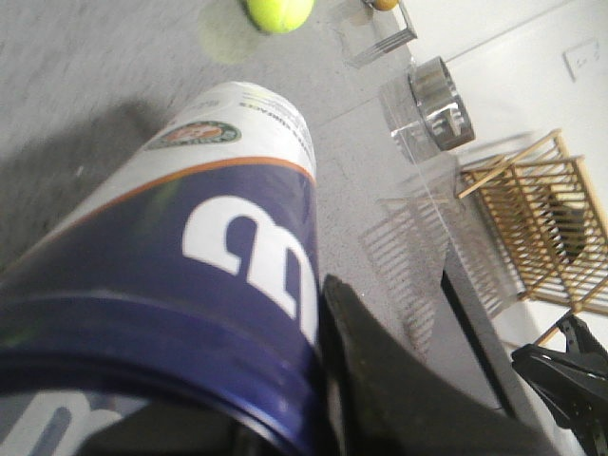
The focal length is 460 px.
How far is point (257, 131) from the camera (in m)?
0.156
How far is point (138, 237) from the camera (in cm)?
9.2
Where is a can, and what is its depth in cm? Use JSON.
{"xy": [172, 290], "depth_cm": 8.2}
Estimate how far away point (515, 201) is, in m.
1.270
